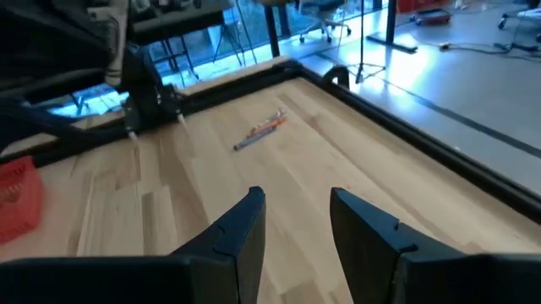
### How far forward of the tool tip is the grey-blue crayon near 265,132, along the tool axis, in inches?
15.9 in.

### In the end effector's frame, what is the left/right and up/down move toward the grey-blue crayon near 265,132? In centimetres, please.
Left: 3.1 cm / down: 9.3 cm.

